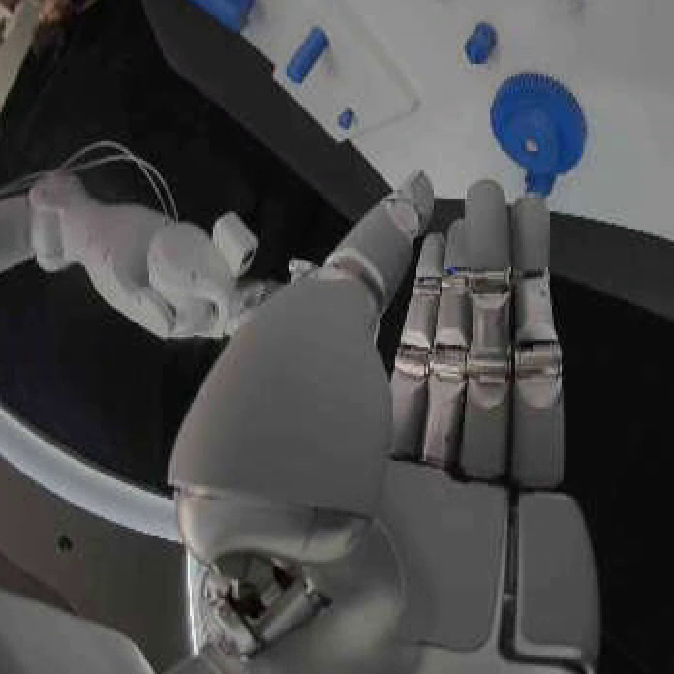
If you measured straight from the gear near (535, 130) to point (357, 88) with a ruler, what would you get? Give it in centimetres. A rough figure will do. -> 15 cm
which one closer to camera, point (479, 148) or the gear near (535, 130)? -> The gear near (535, 130)
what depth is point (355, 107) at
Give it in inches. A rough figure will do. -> 8 in
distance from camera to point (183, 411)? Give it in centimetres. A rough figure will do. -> 130 cm
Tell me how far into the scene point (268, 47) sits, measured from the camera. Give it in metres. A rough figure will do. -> 0.21 m
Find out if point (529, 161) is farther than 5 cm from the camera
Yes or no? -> Yes
